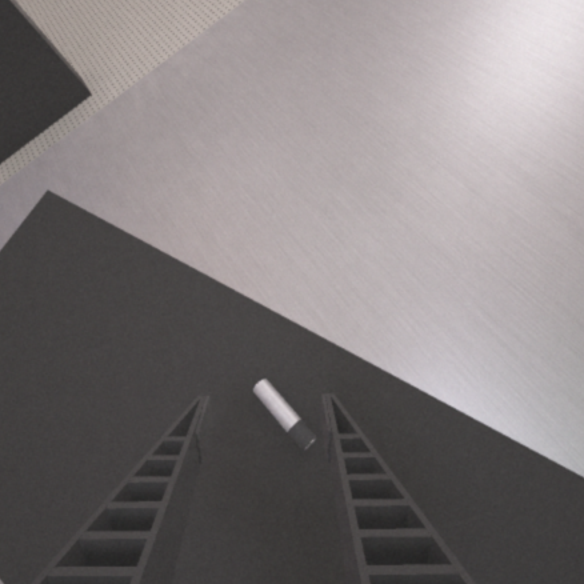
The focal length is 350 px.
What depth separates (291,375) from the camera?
0.212 m

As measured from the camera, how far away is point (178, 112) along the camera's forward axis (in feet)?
1.061

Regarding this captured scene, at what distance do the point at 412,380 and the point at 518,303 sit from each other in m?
0.072

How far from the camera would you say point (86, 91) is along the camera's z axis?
5.027 ft

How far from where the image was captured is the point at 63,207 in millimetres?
314

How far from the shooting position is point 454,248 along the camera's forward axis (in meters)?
0.218

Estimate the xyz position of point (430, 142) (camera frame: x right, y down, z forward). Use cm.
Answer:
(9.5, -10.3, 24.9)

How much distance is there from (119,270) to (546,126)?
31.3 cm

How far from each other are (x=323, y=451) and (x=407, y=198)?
0.167 metres

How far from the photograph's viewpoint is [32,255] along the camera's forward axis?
0.302m

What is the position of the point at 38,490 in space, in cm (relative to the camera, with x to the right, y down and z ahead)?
(-16.7, 13.1, 22.4)

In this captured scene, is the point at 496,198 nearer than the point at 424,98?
Yes

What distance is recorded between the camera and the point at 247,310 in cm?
23.4

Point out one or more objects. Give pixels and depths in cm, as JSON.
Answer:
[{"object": "battery", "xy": [284, 414], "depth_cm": 19.5}]

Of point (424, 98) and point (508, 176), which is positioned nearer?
point (508, 176)

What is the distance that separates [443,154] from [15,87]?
1.813 m

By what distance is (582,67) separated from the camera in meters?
0.242
